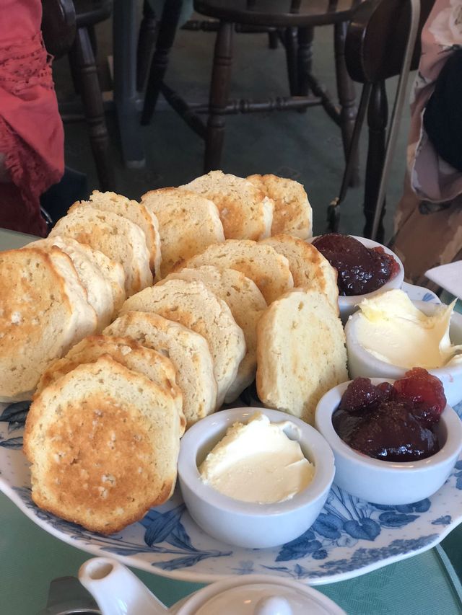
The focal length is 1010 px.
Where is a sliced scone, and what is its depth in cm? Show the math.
Position in the image: (102, 445)
Edges: (92, 531), (112, 359)
Apparent size = sqrt((112 - 92)**2 + (531 - 359)**2) = 173 px
Physical size ~ 7.2 cm
Depth = focal length * physical size / apparent size = 1010 * 7.2 / 173 = 42.0 cm
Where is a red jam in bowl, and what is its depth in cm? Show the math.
Position in the image: (391, 417)
Edges: (333, 425), (443, 408)
Apparent size = sqrt((443 - 333)**2 + (425 - 408)**2) = 111 px
Physical size ~ 4.9 cm
Depth = focal length * physical size / apparent size = 1010 * 4.9 / 111 = 44.6 cm
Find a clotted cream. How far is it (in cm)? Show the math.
Position in the image: (257, 463)
Edges: (201, 464), (309, 461)
Apparent size = sqrt((309 - 201)**2 + (464 - 461)**2) = 108 px
Physical size ~ 4.5 cm
Depth = focal length * physical size / apparent size = 1010 * 4.5 / 108 = 42.1 cm
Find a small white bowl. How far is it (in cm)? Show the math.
Position in the image: (250, 514)
Edges: (178, 468), (323, 504)
Apparent size = sqrt((323 - 178)**2 + (504 - 468)**2) = 149 px
Physical size ~ 6.1 cm
Depth = focal length * physical size / apparent size = 1010 * 6.1 / 149 = 41.3 cm
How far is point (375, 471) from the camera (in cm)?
42.6
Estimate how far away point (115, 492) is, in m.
0.420
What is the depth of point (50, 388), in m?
0.421
